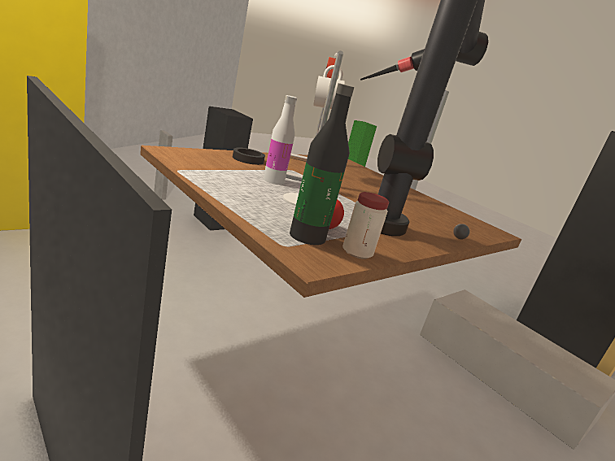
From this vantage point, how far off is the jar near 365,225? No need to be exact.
78 centimetres

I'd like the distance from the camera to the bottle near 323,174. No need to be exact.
77 centimetres

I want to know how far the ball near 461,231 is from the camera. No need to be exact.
105 centimetres

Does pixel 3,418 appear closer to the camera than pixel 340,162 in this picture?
No

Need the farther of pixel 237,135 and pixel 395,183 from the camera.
Pixel 237,135

